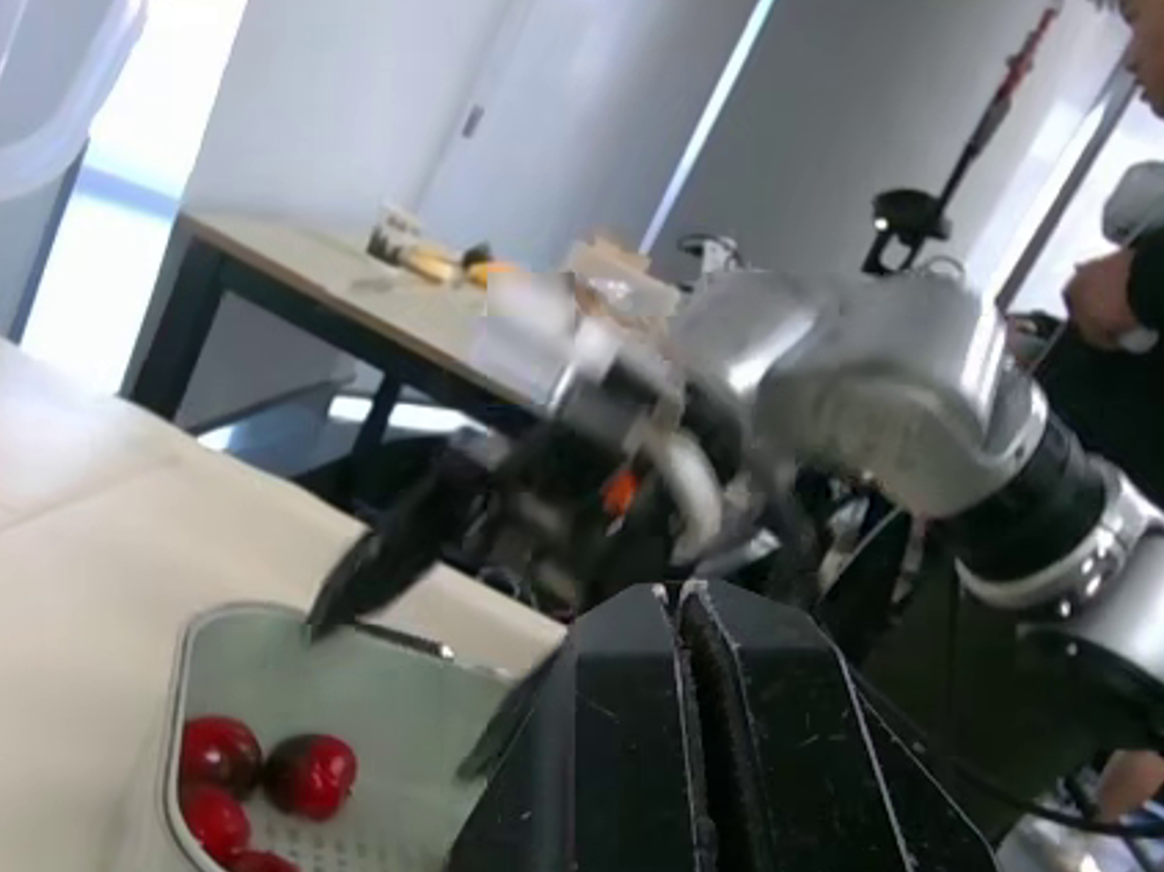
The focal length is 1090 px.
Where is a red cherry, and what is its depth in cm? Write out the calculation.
Position in the image: (218, 818)
Edges: (192, 788), (240, 852)
Apparent size = sqrt((240 - 192)**2 + (852 - 788)**2) = 80 px
Real size ~ 2.4 cm
Distance from the camera = focal length * real size / apparent size = 1090 * 2.4 / 80 = 32.7 cm
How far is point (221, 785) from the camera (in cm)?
35.1
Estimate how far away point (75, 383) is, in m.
0.682
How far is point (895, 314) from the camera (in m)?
0.349
